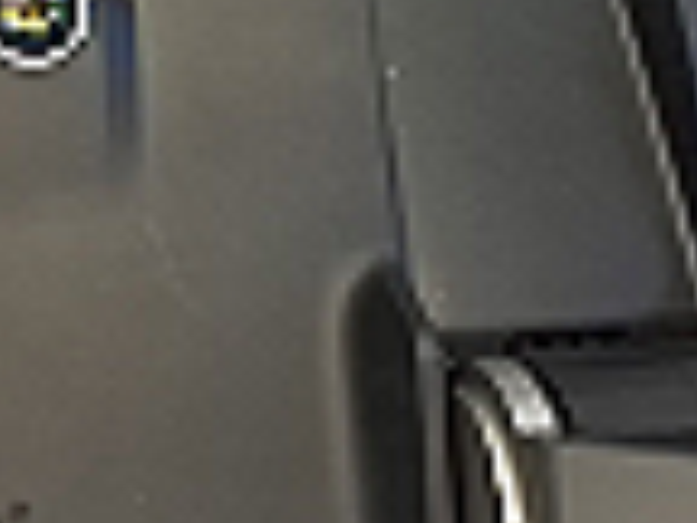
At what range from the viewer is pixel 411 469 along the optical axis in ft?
1.275

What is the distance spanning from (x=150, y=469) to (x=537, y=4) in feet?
1.186

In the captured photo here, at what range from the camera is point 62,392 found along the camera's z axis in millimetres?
401

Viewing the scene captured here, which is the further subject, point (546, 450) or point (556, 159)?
point (556, 159)

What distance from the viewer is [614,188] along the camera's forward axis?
0.515 m

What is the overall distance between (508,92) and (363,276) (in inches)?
6.58

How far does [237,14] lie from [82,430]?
22.0 cm

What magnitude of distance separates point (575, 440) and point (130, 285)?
0.695ft

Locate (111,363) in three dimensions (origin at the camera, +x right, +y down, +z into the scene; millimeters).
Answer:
(-108, 46, 407)

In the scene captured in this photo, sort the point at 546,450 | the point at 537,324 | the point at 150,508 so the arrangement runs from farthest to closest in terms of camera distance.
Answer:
the point at 537,324 → the point at 150,508 → the point at 546,450

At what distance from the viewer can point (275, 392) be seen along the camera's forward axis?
1.357 ft

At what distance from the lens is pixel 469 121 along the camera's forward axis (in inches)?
20.01

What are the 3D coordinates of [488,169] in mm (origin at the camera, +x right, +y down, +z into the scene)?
(81, -53, 501)

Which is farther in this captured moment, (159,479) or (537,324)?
(537,324)

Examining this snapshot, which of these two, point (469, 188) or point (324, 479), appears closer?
point (324, 479)

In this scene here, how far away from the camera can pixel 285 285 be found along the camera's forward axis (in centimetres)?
42.6

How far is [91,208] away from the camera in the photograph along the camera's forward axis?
0.419m

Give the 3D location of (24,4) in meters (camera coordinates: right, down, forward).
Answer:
(-0.155, -0.123, 0.417)

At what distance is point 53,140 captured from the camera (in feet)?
1.378

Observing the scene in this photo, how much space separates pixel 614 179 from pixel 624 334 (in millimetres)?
93

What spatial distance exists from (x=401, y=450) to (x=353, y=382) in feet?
0.132

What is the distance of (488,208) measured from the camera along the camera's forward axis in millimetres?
494

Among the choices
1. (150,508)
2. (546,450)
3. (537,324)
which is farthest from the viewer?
(537,324)
